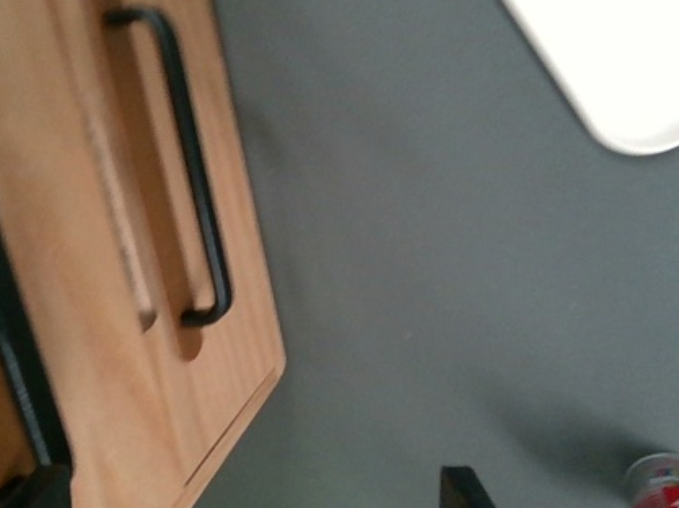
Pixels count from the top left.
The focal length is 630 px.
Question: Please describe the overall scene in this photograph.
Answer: A light wooden piece with a black bar handle occupies the left side, above or against a plain grey surface. A white object with a rounded corner appears at the upper right, and a cylindrical item with red markings is partly visible at the lower right. Small dark shapes are also visible along the bottom edge.

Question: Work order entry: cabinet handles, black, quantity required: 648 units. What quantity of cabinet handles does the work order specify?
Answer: 648 units

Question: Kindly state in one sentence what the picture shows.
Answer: The picture shows a wooden piece fitted with a black handle beside a grey surface, with a white object and a cylindrical item partly in view at the right.

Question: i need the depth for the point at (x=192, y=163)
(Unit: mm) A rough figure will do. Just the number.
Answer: 321

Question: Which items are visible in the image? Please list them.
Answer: Wooden piece, black handle, white rounded-corner object, partly visible cylindrical item

